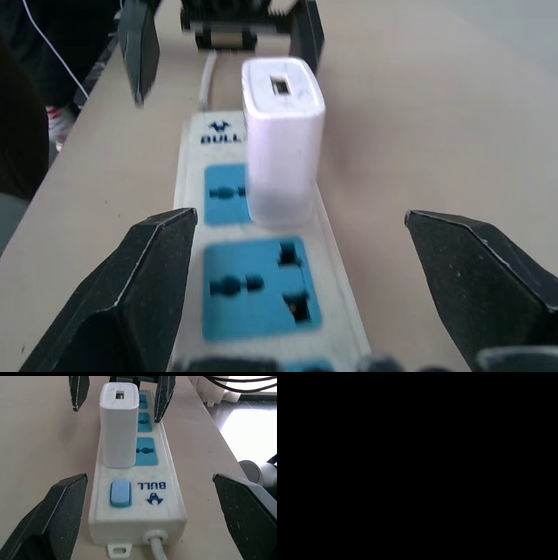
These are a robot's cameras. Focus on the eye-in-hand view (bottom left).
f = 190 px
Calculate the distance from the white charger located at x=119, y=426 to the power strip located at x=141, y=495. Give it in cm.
around 4.3 centimetres
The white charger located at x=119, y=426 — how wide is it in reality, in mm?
around 21 millimetres
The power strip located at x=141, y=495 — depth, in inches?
around 4.5 inches
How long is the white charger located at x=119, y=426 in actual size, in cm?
around 5.7 centimetres
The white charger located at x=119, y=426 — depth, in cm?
around 11.1 centimetres
